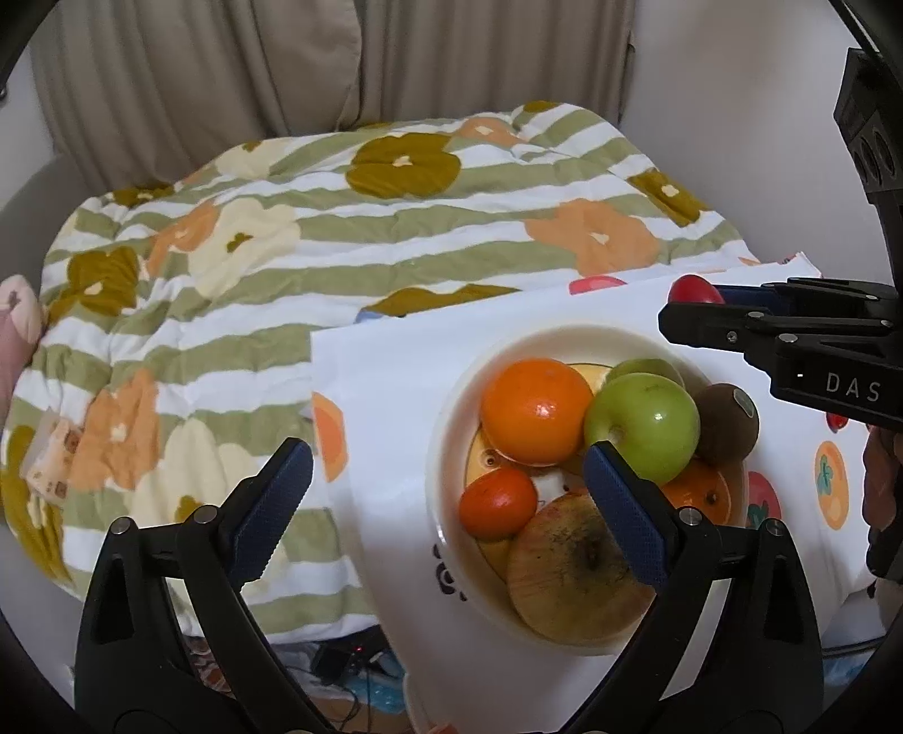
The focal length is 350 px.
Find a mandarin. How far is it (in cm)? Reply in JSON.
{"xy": [534, 406], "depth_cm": 15.7}
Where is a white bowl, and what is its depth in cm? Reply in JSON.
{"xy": [569, 343], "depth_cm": 21.3}
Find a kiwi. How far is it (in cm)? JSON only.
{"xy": [728, 416], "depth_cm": 12.9}
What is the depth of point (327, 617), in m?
0.35
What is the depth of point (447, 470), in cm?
16.6
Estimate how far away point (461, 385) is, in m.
0.18
